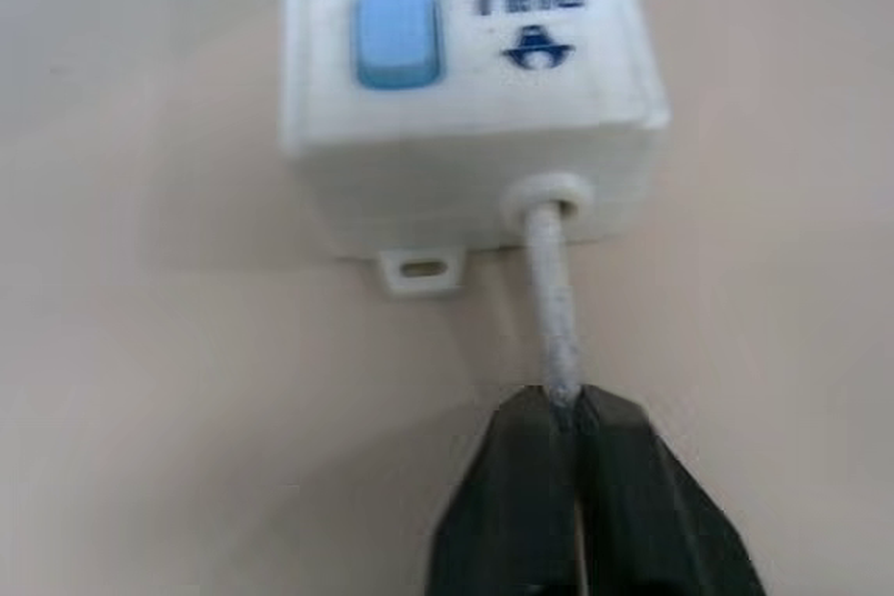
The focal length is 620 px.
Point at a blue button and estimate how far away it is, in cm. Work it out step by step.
Pixel: (392, 33)
Edge pixels: (351, 38), (437, 38)
Apparent size = 437 − 351 = 86 px
True size ≈ 1.3 cm
Distance = focal length × true size / apparent size = 620 × 1.3 / 86 = 9.4 cm
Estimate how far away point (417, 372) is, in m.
0.11
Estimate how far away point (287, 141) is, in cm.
9.1
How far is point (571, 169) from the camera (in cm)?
9.8
